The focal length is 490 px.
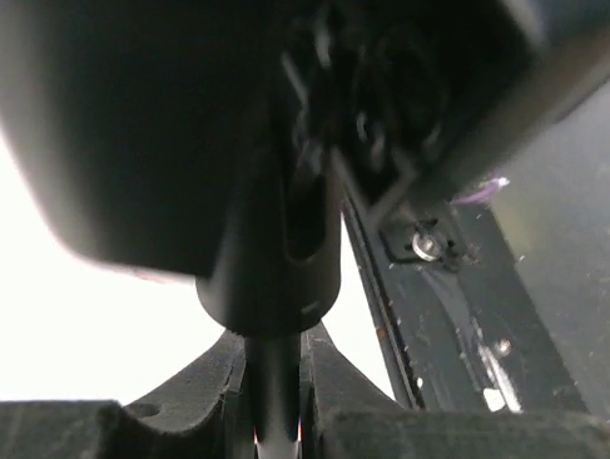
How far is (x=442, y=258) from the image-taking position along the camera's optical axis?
40.1 centimetres

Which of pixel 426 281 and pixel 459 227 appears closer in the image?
pixel 426 281

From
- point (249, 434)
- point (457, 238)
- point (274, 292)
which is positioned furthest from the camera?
point (457, 238)

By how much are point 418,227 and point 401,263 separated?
0.128 feet

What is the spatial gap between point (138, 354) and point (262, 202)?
27.6cm

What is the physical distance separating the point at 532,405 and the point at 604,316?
119mm

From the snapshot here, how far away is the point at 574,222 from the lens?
0.46 meters

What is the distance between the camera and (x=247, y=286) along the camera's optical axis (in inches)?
2.99

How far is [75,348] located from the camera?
0.999 ft

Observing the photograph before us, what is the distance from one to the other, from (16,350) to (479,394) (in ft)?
1.01

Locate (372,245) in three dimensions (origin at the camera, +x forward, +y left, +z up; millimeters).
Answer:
(401, -55, -13)

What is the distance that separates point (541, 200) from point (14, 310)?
45.1 cm

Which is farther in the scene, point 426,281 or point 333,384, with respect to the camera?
point 426,281

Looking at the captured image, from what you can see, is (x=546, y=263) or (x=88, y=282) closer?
(x=88, y=282)

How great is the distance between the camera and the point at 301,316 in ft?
0.27

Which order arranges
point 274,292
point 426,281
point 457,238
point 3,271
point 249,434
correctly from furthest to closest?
point 457,238 > point 426,281 > point 3,271 > point 249,434 > point 274,292

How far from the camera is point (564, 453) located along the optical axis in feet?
0.10

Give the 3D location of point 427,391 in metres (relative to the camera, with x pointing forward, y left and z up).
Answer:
(0.335, -0.085, -0.113)

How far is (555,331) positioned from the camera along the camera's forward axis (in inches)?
15.08

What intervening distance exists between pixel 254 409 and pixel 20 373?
0.25 metres

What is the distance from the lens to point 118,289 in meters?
0.33

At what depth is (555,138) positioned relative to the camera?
53.4cm

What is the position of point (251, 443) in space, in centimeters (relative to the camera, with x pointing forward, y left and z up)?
(11.3, 1.3, -5.1)
